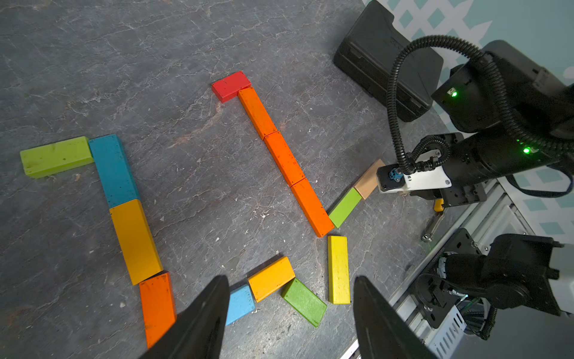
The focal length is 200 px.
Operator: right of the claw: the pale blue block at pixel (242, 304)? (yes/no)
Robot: no
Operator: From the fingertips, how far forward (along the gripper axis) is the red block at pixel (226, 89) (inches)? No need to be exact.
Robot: 12 inches
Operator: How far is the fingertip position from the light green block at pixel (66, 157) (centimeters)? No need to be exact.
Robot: 31 centimeters
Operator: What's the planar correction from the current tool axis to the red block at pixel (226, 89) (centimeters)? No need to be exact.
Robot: left by 11 centimeters / up by 6 centimeters
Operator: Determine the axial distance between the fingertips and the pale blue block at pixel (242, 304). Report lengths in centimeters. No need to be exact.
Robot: 9 centimeters
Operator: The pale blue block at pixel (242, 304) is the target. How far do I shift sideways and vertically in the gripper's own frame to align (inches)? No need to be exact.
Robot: left by 2 inches / down by 6 inches
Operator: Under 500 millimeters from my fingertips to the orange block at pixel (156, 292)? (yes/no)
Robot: yes
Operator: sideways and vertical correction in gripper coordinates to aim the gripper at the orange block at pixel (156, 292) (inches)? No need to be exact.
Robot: left by 6 inches / down by 5 inches
